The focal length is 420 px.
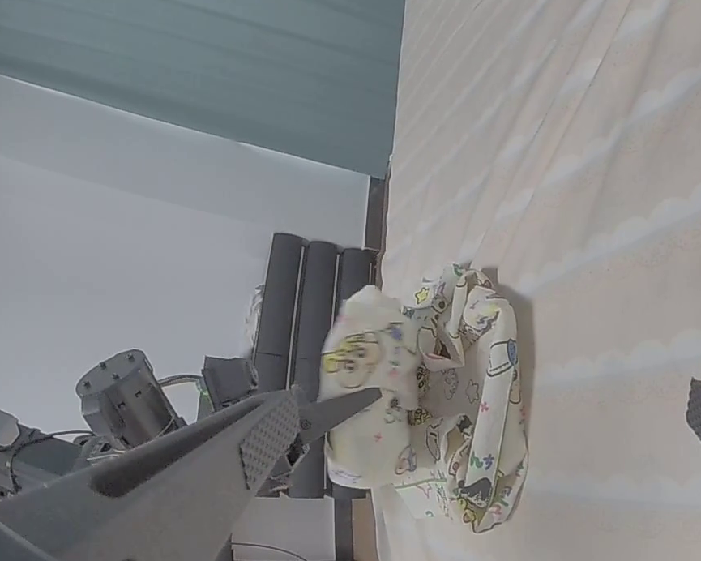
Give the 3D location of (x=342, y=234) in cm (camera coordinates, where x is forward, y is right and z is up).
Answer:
(233.1, -4.8, 24.4)

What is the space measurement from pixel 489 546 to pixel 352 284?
1866mm

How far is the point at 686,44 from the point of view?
0.576ft

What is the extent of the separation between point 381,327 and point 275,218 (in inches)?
77.74

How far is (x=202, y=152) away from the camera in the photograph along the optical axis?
2196 millimetres

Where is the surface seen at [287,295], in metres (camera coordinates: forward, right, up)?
(2.096, -0.302, -0.074)

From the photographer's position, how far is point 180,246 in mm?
2130

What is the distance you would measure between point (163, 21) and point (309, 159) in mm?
1045

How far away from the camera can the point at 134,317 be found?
81.13 inches

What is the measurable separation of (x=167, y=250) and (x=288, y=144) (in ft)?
2.696

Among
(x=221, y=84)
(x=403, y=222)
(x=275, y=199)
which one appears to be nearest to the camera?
(x=403, y=222)

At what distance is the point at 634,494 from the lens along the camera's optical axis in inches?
7.78

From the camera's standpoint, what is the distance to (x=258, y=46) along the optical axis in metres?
1.680

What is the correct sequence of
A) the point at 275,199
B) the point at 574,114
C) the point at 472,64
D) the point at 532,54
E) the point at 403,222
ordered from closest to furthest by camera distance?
the point at 574,114
the point at 532,54
the point at 472,64
the point at 403,222
the point at 275,199

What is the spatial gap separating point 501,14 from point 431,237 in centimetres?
30.9

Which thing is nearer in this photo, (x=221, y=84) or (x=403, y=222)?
(x=403, y=222)

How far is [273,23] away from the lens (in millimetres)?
1569

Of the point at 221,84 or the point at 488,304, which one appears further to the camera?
the point at 221,84

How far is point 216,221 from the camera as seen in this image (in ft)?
7.140

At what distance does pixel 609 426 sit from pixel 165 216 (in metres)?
2.210

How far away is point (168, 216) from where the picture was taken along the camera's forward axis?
2118 millimetres

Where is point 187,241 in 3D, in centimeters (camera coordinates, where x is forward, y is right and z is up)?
(213.7, -81.6, 16.7)

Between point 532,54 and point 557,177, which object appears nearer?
point 557,177
